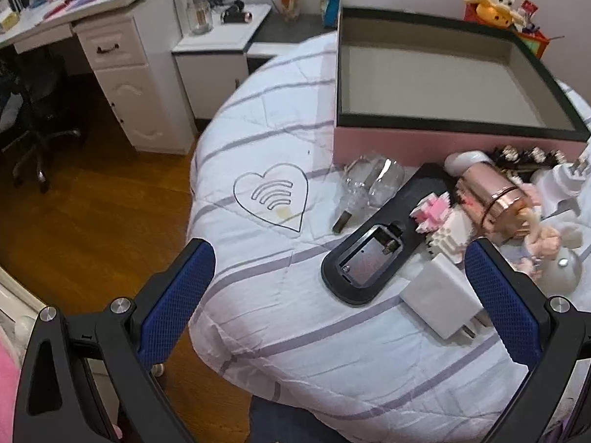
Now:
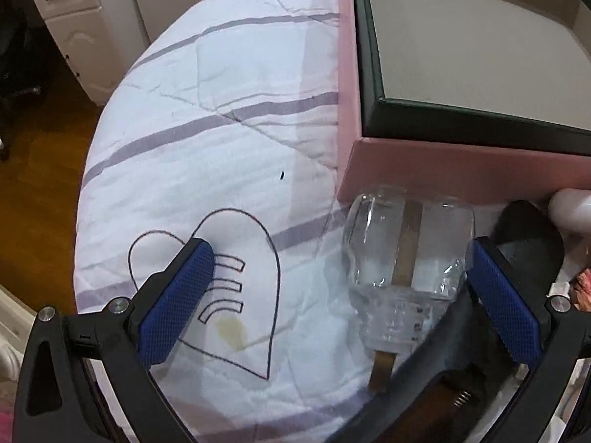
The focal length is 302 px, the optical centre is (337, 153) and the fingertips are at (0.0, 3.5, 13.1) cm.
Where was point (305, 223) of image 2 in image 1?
[319, 169]
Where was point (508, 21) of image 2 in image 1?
[449, 71]
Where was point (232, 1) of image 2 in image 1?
[275, 74]
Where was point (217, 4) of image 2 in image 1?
[267, 76]
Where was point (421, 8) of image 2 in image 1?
[385, 70]
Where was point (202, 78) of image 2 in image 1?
[267, 114]
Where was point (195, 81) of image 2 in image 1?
[264, 115]
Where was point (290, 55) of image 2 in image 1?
[310, 103]
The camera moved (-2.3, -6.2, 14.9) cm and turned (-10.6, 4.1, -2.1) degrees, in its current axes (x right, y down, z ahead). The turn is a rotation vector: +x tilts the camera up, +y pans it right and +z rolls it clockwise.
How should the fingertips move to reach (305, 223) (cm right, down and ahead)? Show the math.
Match in image 1: (319, 169)
Lens distortion: small
With the camera's turn undone = (319, 169) rotated by (10.6, -4.1, 2.1) degrees = (297, 112)
Parallax in y = 112 - 223 = -111 px
Pixels from centre = 112 - 153 = -41 px
Depth = (focal length * move down - pixels from centre * move ahead) / parallax = (302 * (-6.2) - (-41) * 14.9) / (-111) = (-1872.4 - (-610.9)) / (-111) = -1261.5 / (-111) = 11.4 cm
Right of the camera = (x - centre x) * depth / focal length = (305 - 337) * 11.4 / 302 = -1.2 cm
Down from the camera = (y - centre y) * depth / focal length = (223 - 153) * 11.4 / 302 = 2.6 cm
Offset = (right, down, depth) - fingertips = (-1.2, 2.6, 11.4) - (0.0, 3.5, 13.1) = (-1.2, -0.9, -1.7) cm
Is that point where the fingertips would close? maybe
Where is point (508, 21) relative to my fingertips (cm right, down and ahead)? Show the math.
Match in image 1: (449, 71)
Lens distortion: too large to triangulate
Depth by eye ≈ 21.9 cm
Right of the camera ≈ 15.2 cm
Down from the camera ≈ -11.8 cm
Offset = (right, down, depth) - fingertips = (15.2, -11.8, 21.9) - (0.0, 3.5, 13.1) = (15.2, -15.3, 8.8) cm
Is that point where the fingertips would close? no
